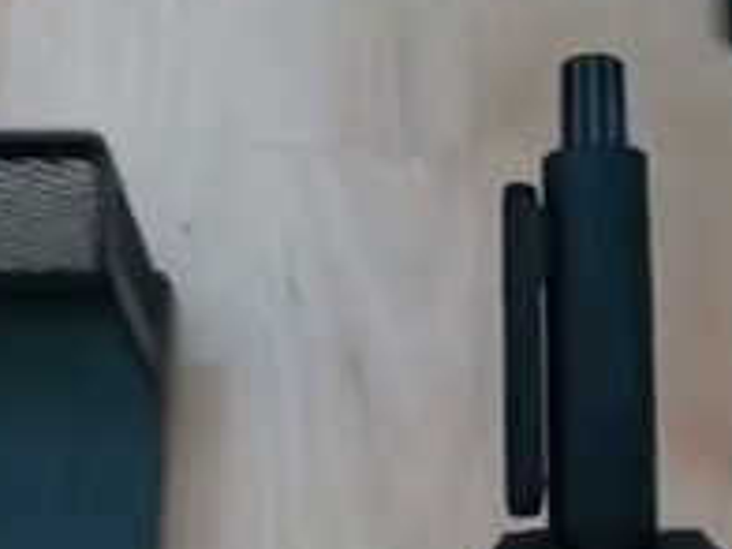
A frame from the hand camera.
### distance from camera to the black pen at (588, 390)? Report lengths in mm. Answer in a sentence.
The black pen at (588, 390) appears at a camera distance of 102 mm.

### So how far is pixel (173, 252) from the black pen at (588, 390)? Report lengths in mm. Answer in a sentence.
Between pixel (173, 252) and the black pen at (588, 390), the distance is 139 mm.

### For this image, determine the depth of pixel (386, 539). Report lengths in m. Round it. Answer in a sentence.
In camera coordinates, pixel (386, 539) has a depth of 0.20 m.

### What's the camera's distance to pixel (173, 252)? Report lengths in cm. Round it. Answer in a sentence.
Pixel (173, 252) is at a depth of 23 cm.

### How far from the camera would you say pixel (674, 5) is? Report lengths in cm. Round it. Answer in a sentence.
Pixel (674, 5) lies at roughly 25 cm from the camera.

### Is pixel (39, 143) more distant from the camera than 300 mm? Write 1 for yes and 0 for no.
0

